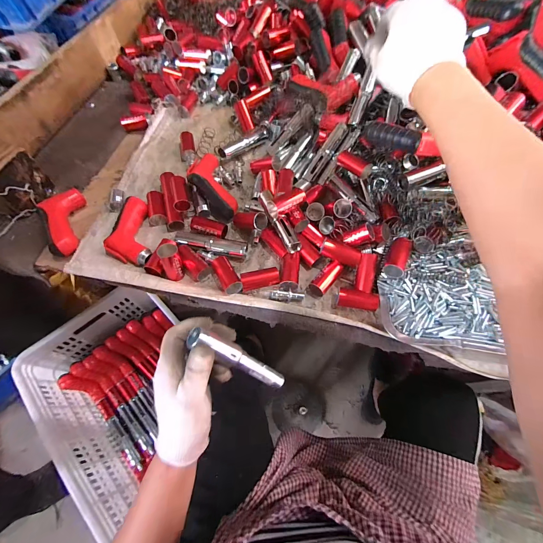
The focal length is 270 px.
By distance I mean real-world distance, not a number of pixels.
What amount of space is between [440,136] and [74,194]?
0.57 meters

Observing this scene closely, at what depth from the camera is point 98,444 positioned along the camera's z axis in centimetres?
69.8

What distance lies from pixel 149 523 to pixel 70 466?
1.445 ft

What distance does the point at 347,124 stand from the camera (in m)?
0.51

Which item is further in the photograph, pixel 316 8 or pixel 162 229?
pixel 316 8

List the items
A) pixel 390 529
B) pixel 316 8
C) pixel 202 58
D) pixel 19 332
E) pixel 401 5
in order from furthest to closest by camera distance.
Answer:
pixel 19 332 → pixel 202 58 → pixel 316 8 → pixel 401 5 → pixel 390 529

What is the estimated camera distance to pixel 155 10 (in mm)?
784

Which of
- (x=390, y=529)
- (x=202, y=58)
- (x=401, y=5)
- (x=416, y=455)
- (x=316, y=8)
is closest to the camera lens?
(x=390, y=529)

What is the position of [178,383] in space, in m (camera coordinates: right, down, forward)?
(-0.094, 0.113, 0.272)

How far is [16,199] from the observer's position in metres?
0.46

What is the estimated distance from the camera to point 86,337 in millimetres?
772

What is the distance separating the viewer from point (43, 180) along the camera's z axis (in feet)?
1.64

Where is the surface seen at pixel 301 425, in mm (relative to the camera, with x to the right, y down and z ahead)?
(95, 488, 850)

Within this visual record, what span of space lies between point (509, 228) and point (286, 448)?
0.51 metres

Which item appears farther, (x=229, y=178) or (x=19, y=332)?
(x=19, y=332)

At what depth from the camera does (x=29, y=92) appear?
0.51 m

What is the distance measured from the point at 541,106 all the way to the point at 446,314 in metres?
0.34

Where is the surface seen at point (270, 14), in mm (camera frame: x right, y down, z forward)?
(-3, -597, 624)

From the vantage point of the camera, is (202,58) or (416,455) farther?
(202,58)

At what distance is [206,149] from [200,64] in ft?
0.90

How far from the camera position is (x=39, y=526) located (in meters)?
0.75

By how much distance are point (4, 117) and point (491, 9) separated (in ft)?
2.77

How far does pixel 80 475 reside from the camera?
559 mm
